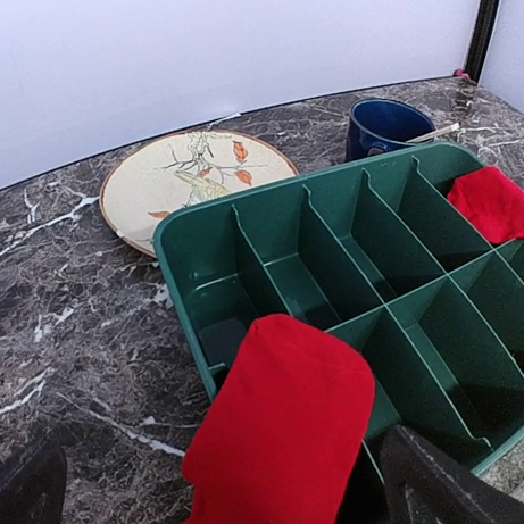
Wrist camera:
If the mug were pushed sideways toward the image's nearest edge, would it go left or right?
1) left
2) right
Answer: 2)
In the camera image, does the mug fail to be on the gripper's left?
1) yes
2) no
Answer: 1)
